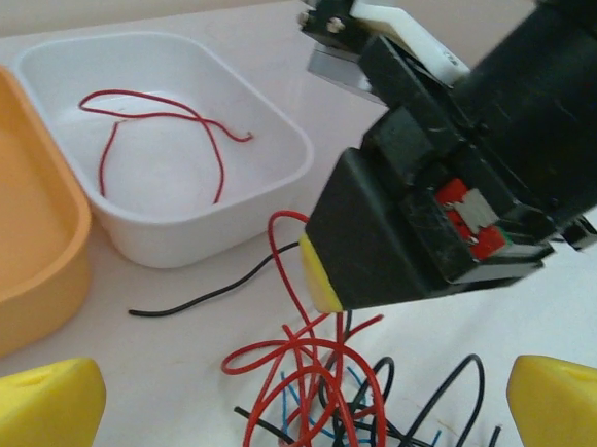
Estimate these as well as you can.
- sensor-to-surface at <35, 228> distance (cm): 28
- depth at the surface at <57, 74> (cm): 35
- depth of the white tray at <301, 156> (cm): 31
